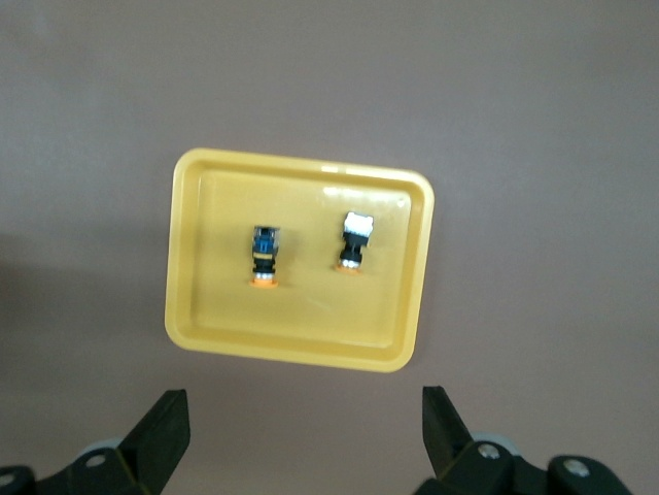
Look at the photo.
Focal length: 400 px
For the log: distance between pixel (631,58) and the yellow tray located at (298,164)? around 440 mm
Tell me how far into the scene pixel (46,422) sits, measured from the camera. around 578 mm
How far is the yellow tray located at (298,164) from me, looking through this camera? around 501 mm
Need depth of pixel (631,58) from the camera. around 497 mm
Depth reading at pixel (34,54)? around 523 mm
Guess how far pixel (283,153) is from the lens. around 525 mm
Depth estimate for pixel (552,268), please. around 529 mm
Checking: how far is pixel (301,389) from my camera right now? around 559 mm
